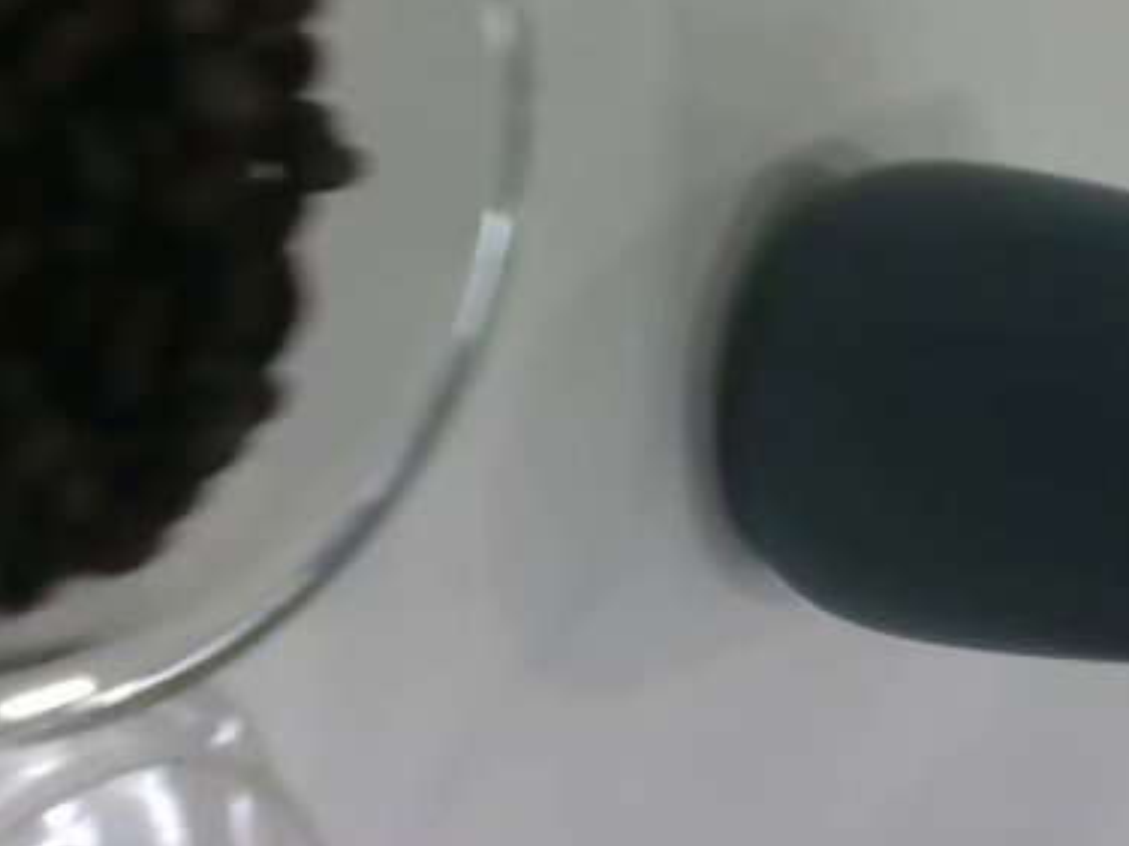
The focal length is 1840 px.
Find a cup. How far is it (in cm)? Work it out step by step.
Pixel: (1010, 386)
Opposite edges: (966, 644), (1044, 175)
Span in pixels = sqrt((1044 - 966)^2 + (644 - 175)^2) = 475 px
Actual span ≈ 8.9 cm
Depth = focal length * actual span / span in pixels = 1840 * 8.9 / 475 = 34.5 cm
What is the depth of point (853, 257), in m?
0.341
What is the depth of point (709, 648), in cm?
36.1
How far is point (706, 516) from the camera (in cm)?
35.5
